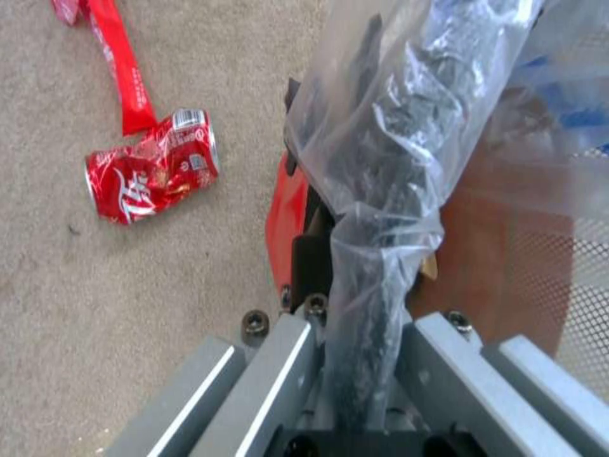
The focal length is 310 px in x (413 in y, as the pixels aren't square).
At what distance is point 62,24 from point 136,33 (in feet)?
0.231

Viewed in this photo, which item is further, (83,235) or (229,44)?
(229,44)

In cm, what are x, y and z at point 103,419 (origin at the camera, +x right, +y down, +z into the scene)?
(-21.1, 15.1, 32.4)

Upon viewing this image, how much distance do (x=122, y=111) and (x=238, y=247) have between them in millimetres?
169

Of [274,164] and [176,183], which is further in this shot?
[274,164]

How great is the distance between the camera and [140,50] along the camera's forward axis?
345mm

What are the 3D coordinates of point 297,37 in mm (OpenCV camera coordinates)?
(-8, -187, 405)

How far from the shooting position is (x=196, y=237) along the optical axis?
1.171 ft

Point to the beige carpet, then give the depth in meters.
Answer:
(96, 331), 0.324 meters

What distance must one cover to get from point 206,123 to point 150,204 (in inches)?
3.43

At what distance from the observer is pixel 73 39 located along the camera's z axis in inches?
12.83

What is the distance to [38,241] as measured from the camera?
12.28 inches

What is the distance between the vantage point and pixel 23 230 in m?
0.309

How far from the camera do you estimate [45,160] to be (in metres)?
0.316

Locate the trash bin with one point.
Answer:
(536, 270)

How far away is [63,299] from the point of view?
1.039ft

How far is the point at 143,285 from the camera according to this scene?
0.338 metres

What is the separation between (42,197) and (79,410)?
0.169 meters
